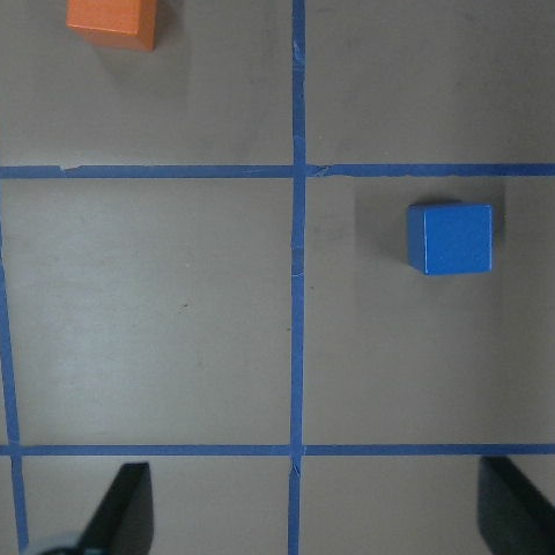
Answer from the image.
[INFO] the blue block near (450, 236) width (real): 6.1 cm.
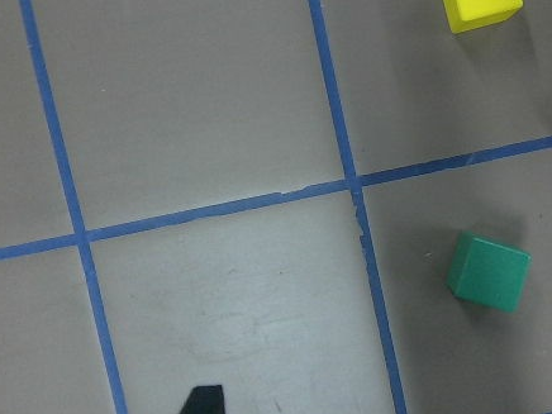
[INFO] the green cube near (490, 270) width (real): 5.7 cm.
